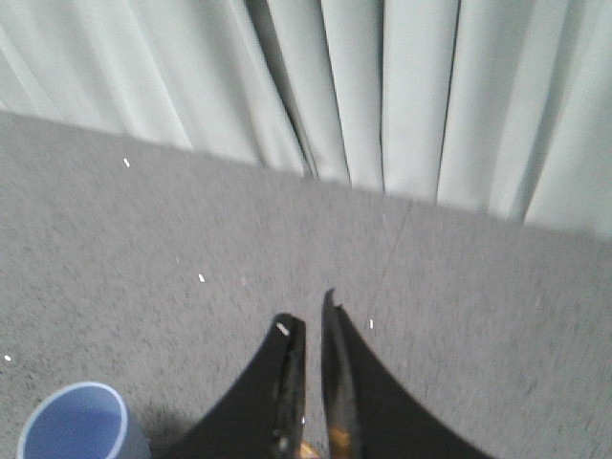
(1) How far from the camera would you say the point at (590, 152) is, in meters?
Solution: It's about 0.490 meters away.
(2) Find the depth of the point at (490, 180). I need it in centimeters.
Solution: The point at (490, 180) sits about 57.6 centimeters away.
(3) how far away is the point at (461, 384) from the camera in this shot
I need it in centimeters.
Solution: I'd estimate 45.3 centimeters.
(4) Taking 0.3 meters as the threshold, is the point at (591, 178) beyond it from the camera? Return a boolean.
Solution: true
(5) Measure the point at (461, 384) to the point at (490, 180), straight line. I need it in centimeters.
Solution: approx 25.1 centimeters
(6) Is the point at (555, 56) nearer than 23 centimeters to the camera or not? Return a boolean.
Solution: false
